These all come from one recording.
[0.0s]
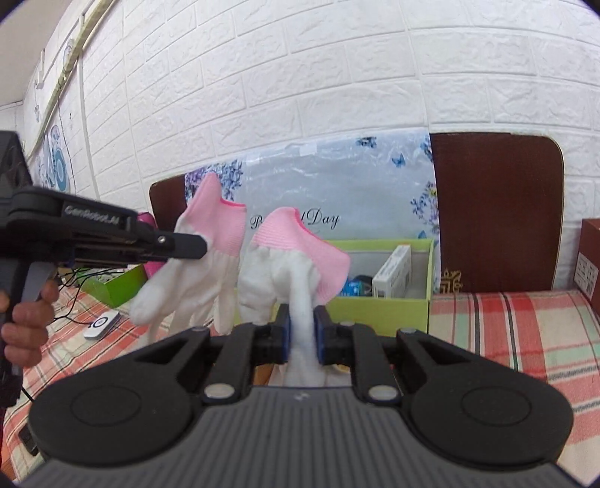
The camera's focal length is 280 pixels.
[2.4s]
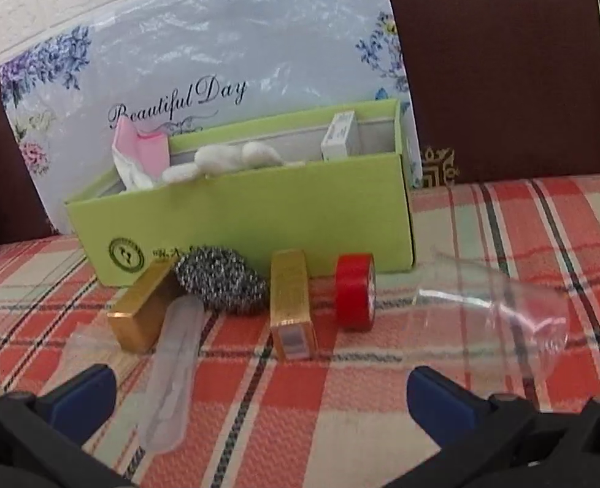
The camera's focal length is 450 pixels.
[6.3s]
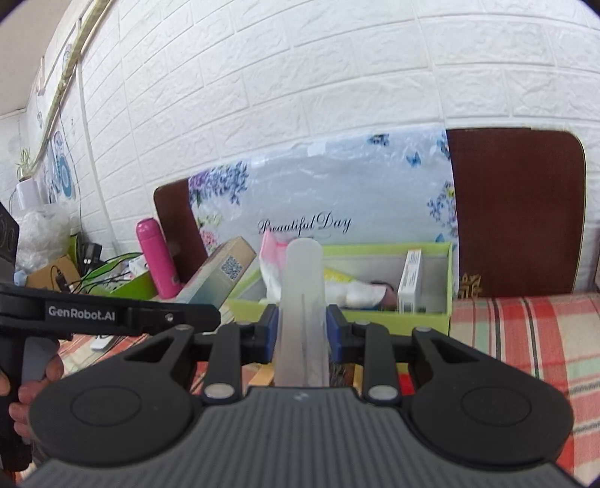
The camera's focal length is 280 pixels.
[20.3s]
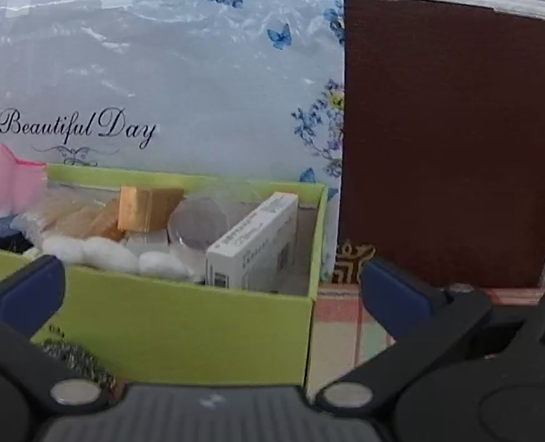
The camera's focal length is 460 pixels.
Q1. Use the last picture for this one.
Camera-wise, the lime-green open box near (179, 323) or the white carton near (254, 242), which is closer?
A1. lime-green open box

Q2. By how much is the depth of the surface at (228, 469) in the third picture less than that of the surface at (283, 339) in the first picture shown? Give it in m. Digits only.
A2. 0.062

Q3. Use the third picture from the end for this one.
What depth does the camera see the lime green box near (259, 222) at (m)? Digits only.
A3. 0.324

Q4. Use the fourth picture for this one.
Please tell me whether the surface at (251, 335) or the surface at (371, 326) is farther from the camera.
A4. surface at (371, 326)

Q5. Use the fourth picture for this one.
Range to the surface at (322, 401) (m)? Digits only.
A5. 0.062

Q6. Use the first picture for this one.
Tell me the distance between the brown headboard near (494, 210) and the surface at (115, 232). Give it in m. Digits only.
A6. 0.435

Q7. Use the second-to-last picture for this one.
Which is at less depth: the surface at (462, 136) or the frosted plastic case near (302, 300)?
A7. frosted plastic case near (302, 300)

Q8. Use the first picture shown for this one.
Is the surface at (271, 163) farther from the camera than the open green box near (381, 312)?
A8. yep

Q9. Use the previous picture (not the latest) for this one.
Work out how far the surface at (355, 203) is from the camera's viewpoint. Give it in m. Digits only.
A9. 0.399

